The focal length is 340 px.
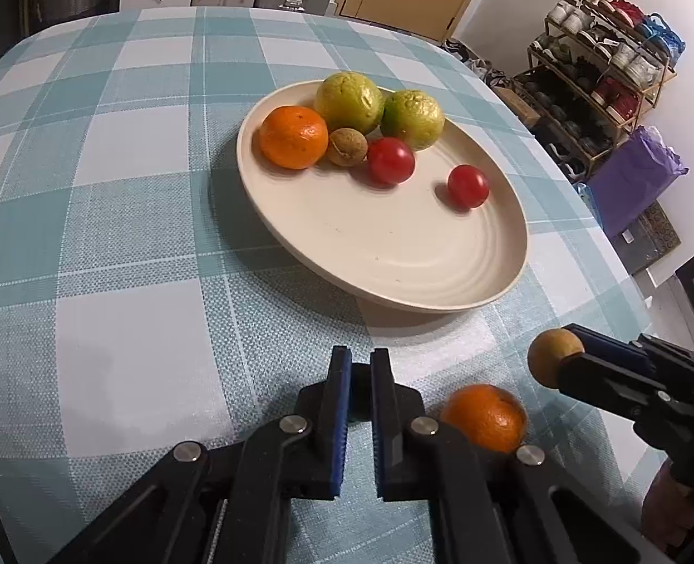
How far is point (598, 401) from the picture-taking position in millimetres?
105

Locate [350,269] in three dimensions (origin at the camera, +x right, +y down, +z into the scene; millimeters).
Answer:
(2, -6, 174)

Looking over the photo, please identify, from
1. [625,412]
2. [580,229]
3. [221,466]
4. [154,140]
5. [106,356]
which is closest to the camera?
[221,466]

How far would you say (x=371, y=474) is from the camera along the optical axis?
0.130 meters

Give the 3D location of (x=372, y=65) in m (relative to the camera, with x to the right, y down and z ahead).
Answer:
(0.027, -0.245, 0.333)

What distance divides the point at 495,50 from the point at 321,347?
249.2cm

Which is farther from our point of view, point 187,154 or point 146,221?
point 187,154

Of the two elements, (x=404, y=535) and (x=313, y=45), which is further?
(x=313, y=45)

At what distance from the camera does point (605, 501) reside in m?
0.149

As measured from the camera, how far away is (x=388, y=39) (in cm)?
41.1

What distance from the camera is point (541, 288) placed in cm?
22.8

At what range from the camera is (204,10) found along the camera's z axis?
12.25 inches

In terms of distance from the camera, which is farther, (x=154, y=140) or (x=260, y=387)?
(x=154, y=140)

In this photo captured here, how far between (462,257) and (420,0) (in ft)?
7.985

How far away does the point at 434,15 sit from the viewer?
1.831 metres

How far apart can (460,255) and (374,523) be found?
16.1 cm

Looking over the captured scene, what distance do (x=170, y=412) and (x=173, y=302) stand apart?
0.164 feet

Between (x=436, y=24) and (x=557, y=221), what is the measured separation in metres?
2.452

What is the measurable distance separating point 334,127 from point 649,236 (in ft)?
5.384

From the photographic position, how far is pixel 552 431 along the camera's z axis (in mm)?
167

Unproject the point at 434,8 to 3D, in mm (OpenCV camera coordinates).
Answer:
(589, -1912, 1778)

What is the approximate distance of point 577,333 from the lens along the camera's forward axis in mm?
137

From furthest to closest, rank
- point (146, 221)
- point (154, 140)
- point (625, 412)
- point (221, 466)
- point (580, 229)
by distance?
point (580, 229), point (154, 140), point (146, 221), point (625, 412), point (221, 466)
